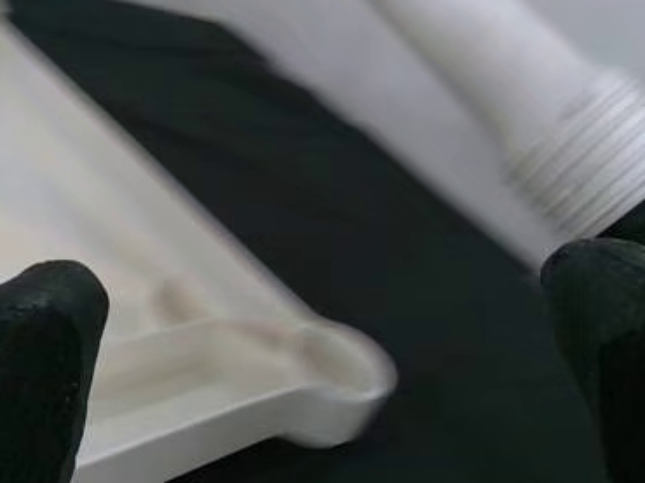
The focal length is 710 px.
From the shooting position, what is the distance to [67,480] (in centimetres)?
8.6

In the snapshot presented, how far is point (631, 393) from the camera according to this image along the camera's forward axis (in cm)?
8.1

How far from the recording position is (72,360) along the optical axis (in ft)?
0.279

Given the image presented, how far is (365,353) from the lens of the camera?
370 millimetres

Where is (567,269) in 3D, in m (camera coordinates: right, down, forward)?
(0.032, 0.004, 0.097)

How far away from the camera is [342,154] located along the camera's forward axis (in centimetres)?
78.7

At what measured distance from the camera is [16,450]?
0.070 metres

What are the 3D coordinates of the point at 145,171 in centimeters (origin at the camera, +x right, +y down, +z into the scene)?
(-10.9, -4.3, 43.5)

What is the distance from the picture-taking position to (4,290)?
0.085m

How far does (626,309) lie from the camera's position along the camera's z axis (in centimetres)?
8.3

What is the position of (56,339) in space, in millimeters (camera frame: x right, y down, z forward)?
(-31, 11, 81)

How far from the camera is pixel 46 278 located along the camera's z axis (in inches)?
3.51

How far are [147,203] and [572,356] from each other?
0.348 metres
